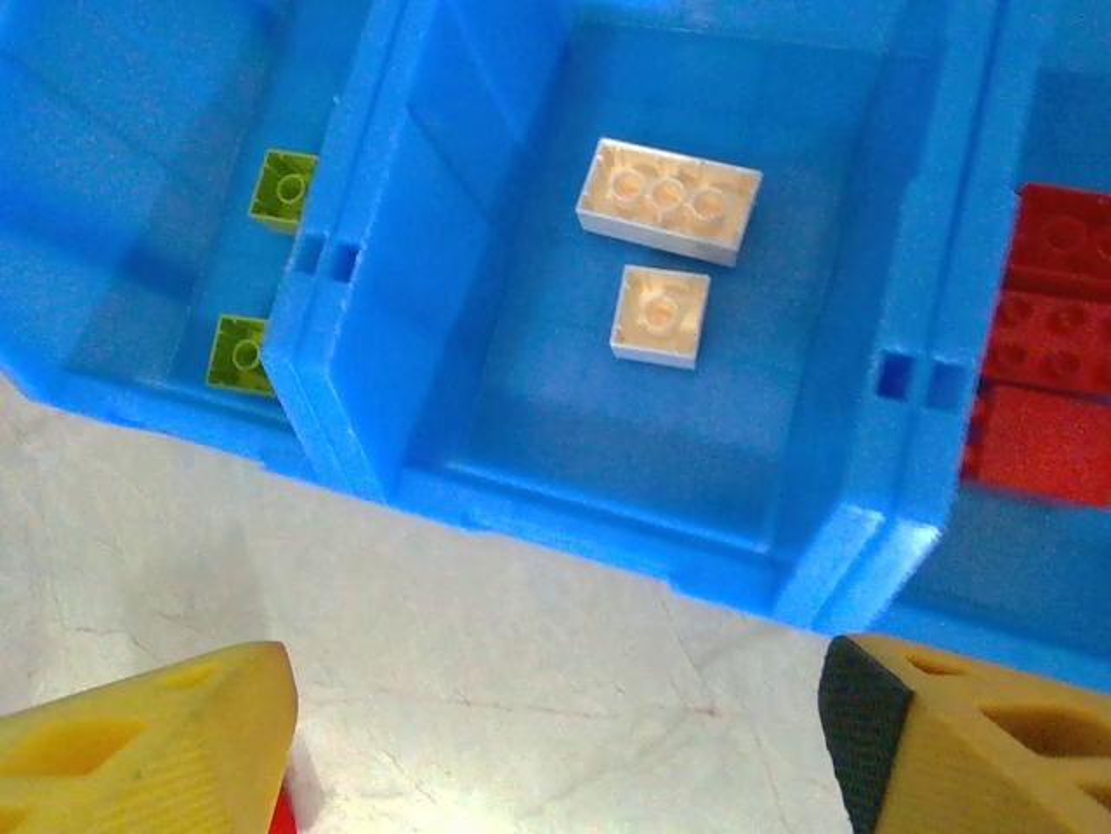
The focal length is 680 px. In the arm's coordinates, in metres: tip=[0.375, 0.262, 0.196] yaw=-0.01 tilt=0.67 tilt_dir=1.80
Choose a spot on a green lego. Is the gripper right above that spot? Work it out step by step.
Green lego: at (280, 198)
Going straight down, the gripper lands at: (641, 593)
Offset right in the image ≈ -0.149 m
Offset up in the image ≈ 0.170 m
Image right, in the arm's axes = (cos(yaw), sin(yaw)) = (cos(-0.01), sin(-0.01)) = (1.000, -0.010)
Image up, in the arm's axes = (-sin(yaw), cos(yaw)) = (0.010, 1.000)
Move = offset right × image right + offset up × image up = -0.149 × (1.000, -0.010) + 0.170 × (0.010, 1.000) = (-0.147, 0.171) m
Goal = tip + move = (0.375, 0.262) + (-0.147, 0.171) = (0.228, 0.433) m
Distance to move = √((-0.147)² + 0.171²) = 0.225 m
Lined up (within 0.02 m)? 0.225 ≥ 0.02, so no
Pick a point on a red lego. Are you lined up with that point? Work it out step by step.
Red lego: at (1038, 443)
Going straight down, the gripper lands at: (641, 593)
Offset right in the image ≈ 0.130 m
Offset up in the image ≈ 0.048 m
Image right, in the arm's axes = (cos(yaw), sin(yaw)) = (cos(-0.01), sin(-0.01)) = (1.000, -0.010)
Image up, in the arm's axes = (-sin(yaw), cos(yaw)) = (0.010, 1.000)
Move = offset right × image right + offset up × image up = 0.130 × (1.000, -0.010) + 0.048 × (0.010, 1.000) = (0.130, 0.047) m
Goal = tip + move = (0.375, 0.262) + (0.130, 0.047) = (0.505, 0.309) m
Distance to move = √(0.130² + 0.047²) = 0.138 m
Lined up (within 0.02 m)? 0.138 ≥ 0.02, so no
